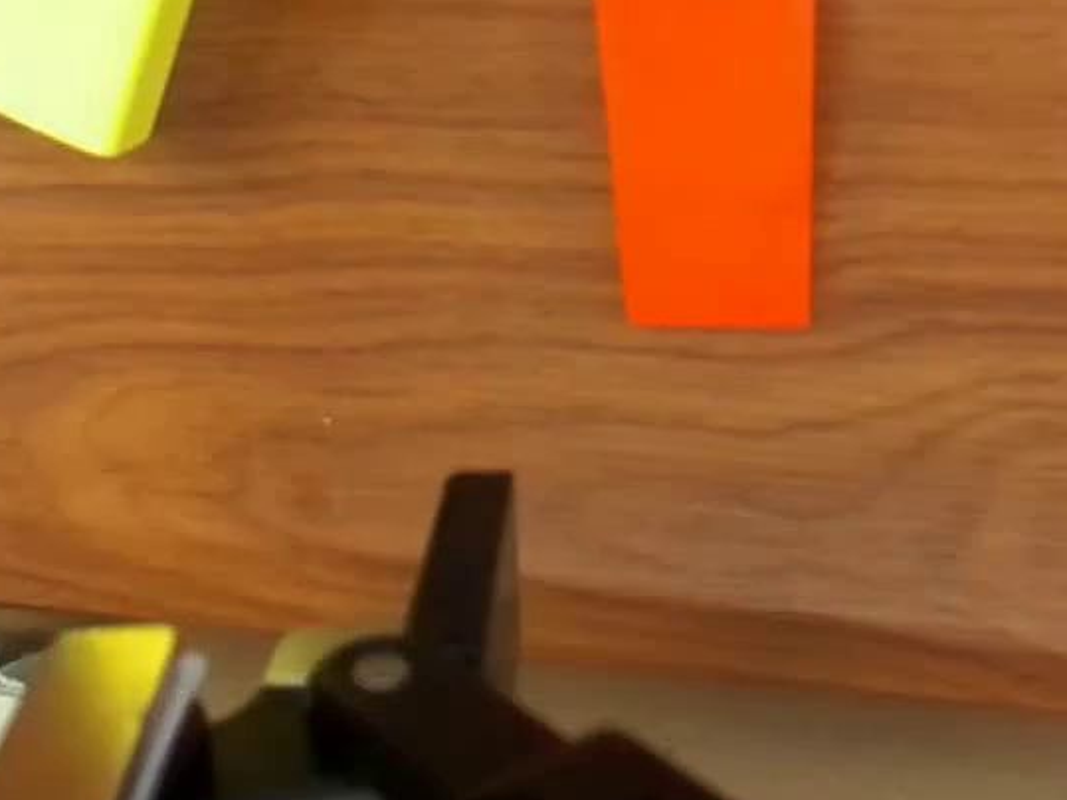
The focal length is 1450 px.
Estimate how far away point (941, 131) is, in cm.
22.5
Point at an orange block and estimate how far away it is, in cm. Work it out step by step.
Position in the image: (711, 143)
Opposite edges: (606, 141), (816, 141)
Size in the image = 816 - 606 = 210 px
True size ≈ 3.1 cm
Distance = focal length · true size / size in the image = 1450 · 3.1 / 210 = 21.4 cm
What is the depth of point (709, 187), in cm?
21.7
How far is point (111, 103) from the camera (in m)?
0.20
